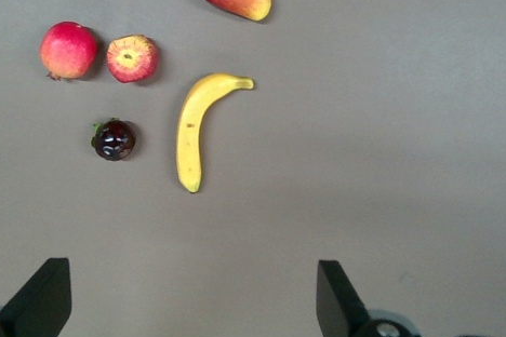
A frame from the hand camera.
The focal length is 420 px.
Question: If things can only be pushed leftward in the camera's view, which of the dark shiny plum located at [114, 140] or the curved yellow banana should be pushed to widen the gap between them?
a. the curved yellow banana
b. the dark shiny plum
Answer: b

Question: If my eyes are on the dark shiny plum and I'm where the camera is, should I glance left or right to spot the curved yellow banana?
a. left
b. right
Answer: b

